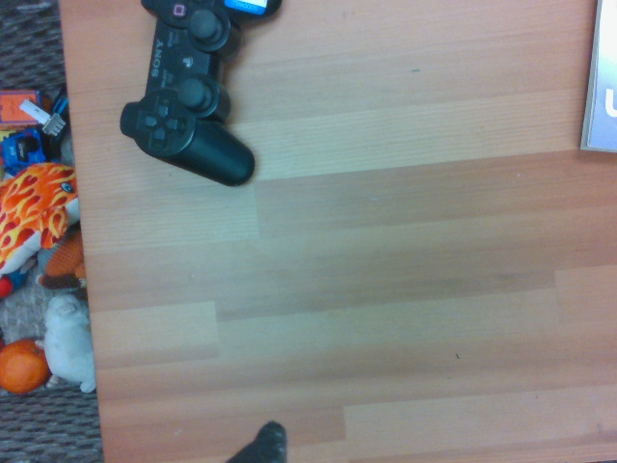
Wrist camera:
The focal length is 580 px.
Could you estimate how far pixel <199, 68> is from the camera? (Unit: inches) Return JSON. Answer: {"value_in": 15.9}
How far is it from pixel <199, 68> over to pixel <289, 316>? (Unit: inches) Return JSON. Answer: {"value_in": 7.5}
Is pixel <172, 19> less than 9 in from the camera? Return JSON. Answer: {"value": false}
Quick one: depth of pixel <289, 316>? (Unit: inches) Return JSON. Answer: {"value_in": 17.3}
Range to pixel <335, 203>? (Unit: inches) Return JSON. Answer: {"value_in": 17.2}
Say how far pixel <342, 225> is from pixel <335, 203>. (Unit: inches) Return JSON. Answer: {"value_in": 0.7}
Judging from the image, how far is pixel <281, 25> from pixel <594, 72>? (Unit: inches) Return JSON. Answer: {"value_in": 9.0}
